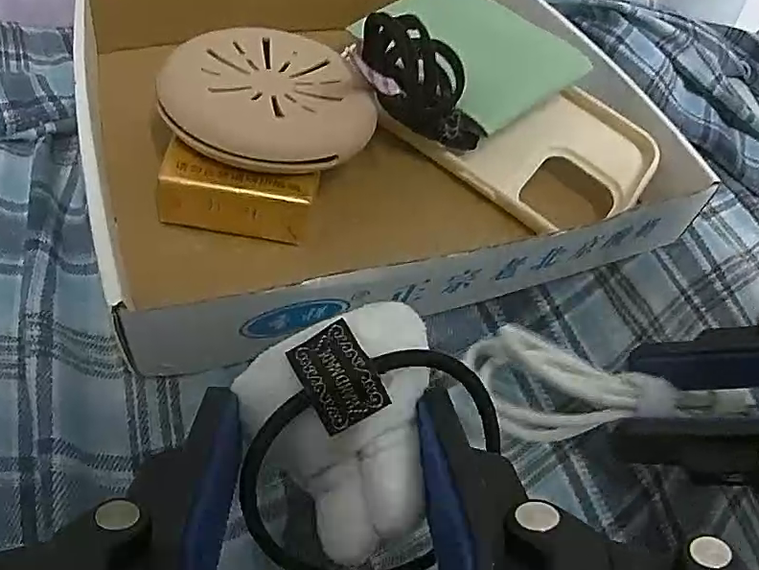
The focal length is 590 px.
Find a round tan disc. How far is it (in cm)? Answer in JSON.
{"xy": [260, 99], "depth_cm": 19.9}
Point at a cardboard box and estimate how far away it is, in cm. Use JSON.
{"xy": [399, 229], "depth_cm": 21.8}
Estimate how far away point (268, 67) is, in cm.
21.5
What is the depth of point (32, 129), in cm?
22.3
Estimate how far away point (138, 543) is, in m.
0.072
